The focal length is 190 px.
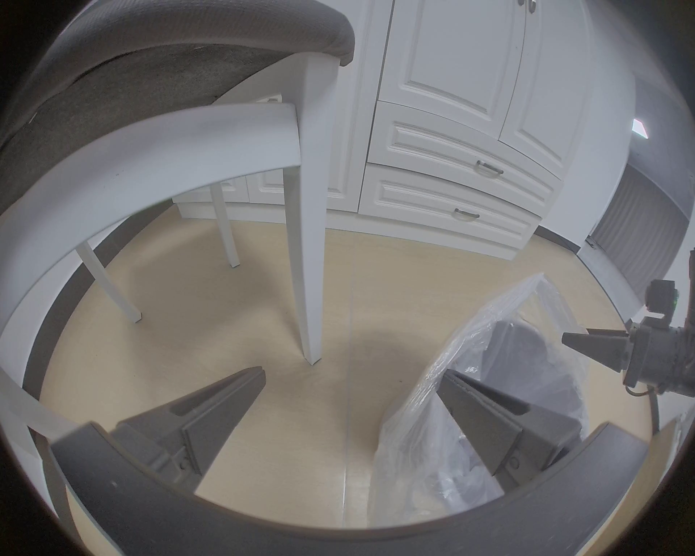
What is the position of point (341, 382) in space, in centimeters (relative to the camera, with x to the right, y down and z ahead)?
(-1.1, 19.8, 33.4)

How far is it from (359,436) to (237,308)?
0.384 metres

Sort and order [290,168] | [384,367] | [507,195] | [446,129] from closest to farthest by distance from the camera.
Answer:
[290,168]
[384,367]
[446,129]
[507,195]

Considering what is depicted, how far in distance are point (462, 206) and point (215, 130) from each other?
736 millimetres

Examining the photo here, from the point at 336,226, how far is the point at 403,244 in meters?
0.267

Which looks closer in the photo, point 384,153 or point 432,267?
point 384,153

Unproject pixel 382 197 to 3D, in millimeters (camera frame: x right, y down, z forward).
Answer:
(119, -277, 598)

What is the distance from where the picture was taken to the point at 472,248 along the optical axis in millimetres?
721

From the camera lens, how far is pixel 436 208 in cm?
60.5

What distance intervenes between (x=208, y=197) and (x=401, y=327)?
82.0 centimetres

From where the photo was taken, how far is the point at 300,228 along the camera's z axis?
14.1 cm

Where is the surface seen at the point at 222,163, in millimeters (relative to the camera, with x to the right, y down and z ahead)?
(-61, -57, 72)

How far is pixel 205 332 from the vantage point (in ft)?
1.174

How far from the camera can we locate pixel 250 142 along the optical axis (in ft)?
0.252

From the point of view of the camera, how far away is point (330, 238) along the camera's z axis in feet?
2.190

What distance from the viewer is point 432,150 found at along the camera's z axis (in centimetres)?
46.0

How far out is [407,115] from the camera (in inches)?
15.69

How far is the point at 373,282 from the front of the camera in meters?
0.534

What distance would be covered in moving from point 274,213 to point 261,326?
451 millimetres

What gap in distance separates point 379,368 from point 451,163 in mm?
612

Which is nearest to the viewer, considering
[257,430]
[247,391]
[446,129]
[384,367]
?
[247,391]

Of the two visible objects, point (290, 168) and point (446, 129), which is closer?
point (290, 168)

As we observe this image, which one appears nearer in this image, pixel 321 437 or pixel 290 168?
pixel 290 168
